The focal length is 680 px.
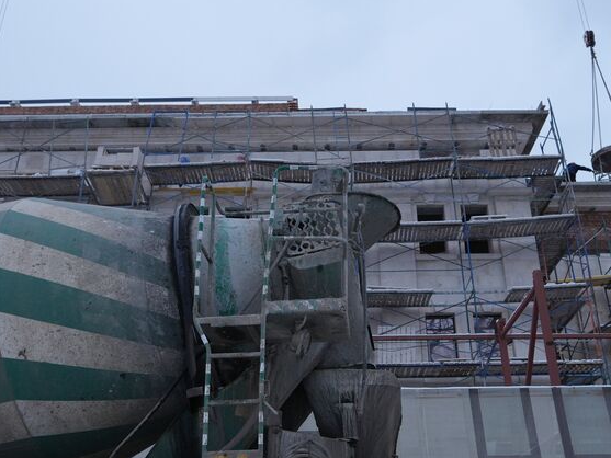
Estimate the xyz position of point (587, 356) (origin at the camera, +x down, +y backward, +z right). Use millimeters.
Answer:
(3882, -20189, 8412)

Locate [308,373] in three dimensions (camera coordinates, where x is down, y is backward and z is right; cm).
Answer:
(104, -475, 2)

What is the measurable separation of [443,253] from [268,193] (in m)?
6.04

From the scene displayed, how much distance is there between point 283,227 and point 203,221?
0.55m

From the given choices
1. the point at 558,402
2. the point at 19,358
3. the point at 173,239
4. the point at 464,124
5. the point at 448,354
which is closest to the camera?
the point at 19,358

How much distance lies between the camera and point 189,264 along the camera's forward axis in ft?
15.3

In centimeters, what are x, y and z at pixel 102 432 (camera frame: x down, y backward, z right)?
(133, -428, -133)

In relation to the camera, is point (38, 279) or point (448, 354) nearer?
point (38, 279)

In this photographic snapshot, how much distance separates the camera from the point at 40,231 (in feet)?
14.8

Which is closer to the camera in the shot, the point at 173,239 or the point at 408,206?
the point at 173,239

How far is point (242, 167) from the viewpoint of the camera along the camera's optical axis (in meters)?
21.2

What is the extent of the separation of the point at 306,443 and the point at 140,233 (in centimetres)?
188

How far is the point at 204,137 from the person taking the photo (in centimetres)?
2462

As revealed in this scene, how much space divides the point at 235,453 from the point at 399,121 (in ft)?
71.5

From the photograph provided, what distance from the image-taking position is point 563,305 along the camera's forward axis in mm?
19558

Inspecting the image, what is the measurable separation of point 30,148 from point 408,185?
13424 millimetres

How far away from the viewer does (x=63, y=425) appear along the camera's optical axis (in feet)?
13.6

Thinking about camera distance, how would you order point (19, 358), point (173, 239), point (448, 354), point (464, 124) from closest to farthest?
point (19, 358)
point (173, 239)
point (448, 354)
point (464, 124)

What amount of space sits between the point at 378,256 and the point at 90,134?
37.1 ft

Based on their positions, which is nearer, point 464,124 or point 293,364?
point 293,364

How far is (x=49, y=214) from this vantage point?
4.69 meters

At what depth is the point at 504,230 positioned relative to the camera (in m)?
21.1

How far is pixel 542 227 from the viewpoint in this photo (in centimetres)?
2102
